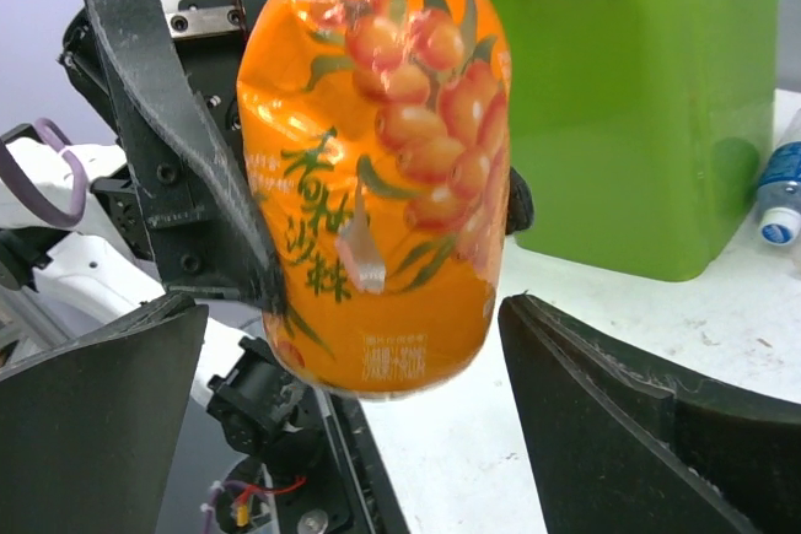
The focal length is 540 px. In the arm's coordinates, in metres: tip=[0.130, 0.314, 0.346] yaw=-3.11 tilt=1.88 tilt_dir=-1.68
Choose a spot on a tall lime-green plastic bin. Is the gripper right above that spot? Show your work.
Tall lime-green plastic bin: at (641, 21)
Spot straight below the gripper: (350, 303)
Offset right in the picture ≈ 0.207 m
Offset up in the picture ≈ 0.303 m
Picture right, in the arm's axes = (cos(yaw), sin(yaw)) = (cos(-3.11), sin(-3.11)) = (-1.000, -0.032)
Picture up, in the arm's axes = (-sin(yaw), cos(yaw)) = (0.032, -1.000)
Move = offset right · picture right + offset up · picture up = 0.207 · (-1.000, -0.032) + 0.303 · (0.032, -1.000) = (-0.197, -0.310) m
New position = tip + move = (0.130, 0.314) + (-0.197, -0.310) = (-0.067, 0.004) m
Distance to move = √((-0.197)² + (-0.310)²) = 0.367 m
Lined up (within 0.02 m)? 0.367 ≥ 0.02, so no
